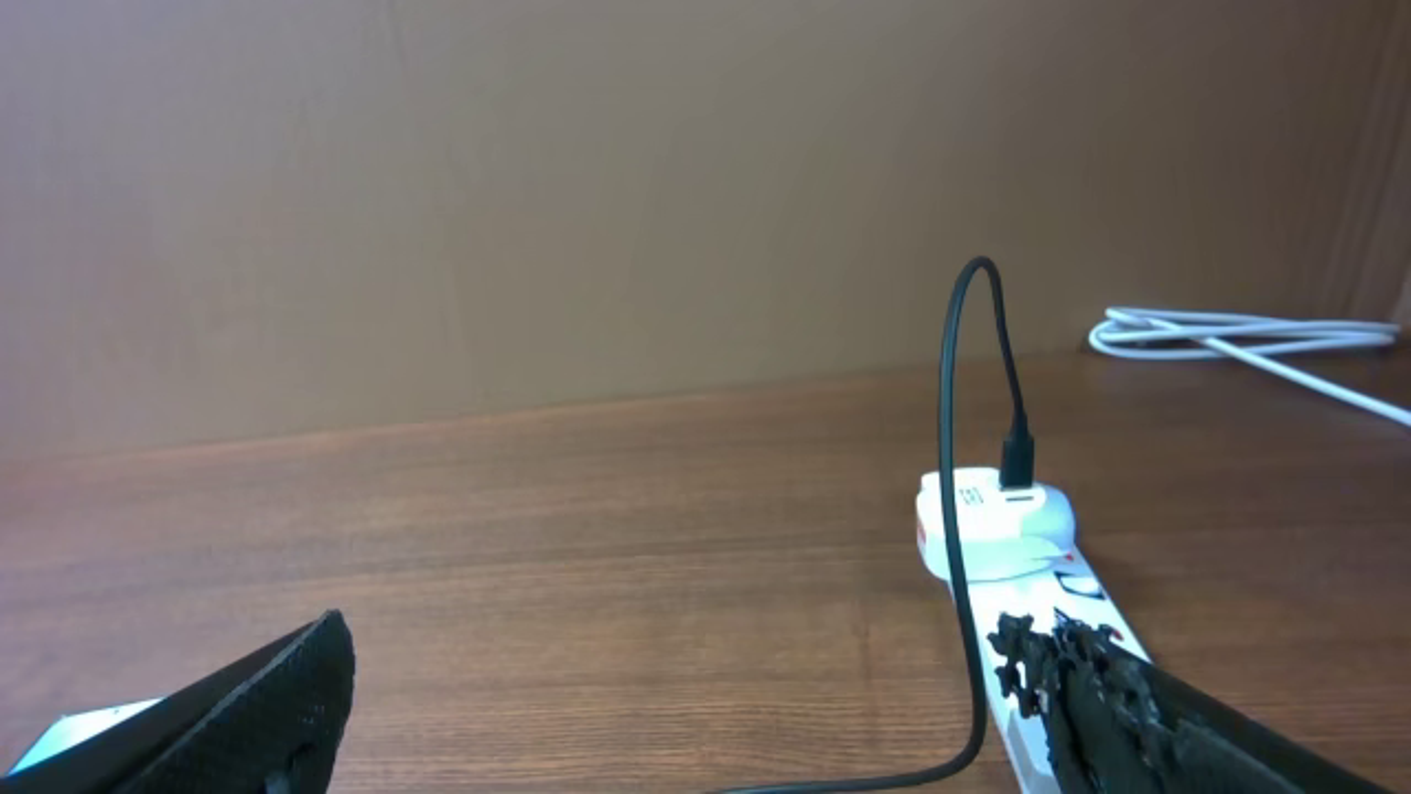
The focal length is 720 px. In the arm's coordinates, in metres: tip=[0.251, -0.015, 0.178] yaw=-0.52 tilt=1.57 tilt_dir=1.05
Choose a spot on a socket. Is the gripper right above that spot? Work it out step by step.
Socket: pixel (1004, 541)
Where the gripper would land: below the image
Offset right in the image ≈ 0.122 m
Offset up in the image ≈ 0.197 m
Image right, in the arm's axes = (cos(yaw), sin(yaw)) = (cos(-0.52), sin(-0.52)) = (0.868, -0.497)
Image up, in the arm's axes = (-sin(yaw), cos(yaw)) = (0.497, 0.868)
Move = offset right · image right + offset up · image up = 0.122 · (0.868, -0.497) + 0.197 · (0.497, 0.868) = (0.204, 0.110) m
Target = tip + move = (0.251, -0.015) + (0.204, 0.110) = (0.455, 0.095) m
Distance to move = √(0.204² + 0.110²) = 0.232 m
Lined up (within 0.02 m)? 0.232 ≥ 0.02, so no
